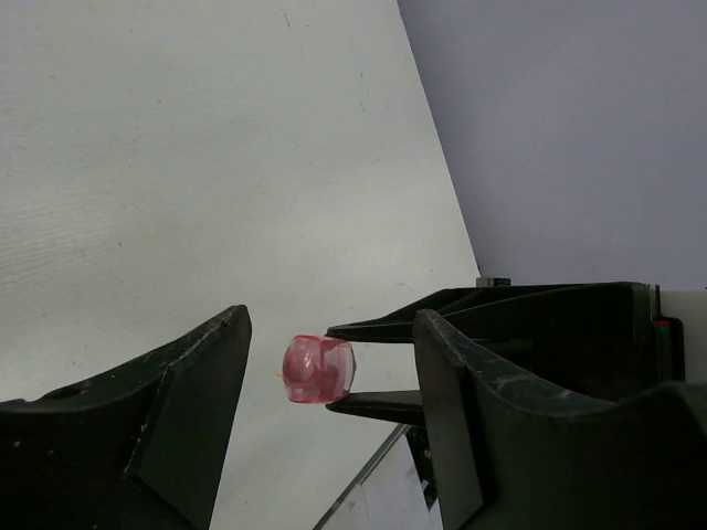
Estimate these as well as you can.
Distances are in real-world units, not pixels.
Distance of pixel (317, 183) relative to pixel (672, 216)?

51 centimeters

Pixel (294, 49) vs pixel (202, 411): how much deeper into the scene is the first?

37 centimeters

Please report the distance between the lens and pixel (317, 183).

46 centimeters

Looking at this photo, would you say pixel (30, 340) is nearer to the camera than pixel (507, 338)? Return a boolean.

false

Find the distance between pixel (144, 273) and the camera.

31 centimeters

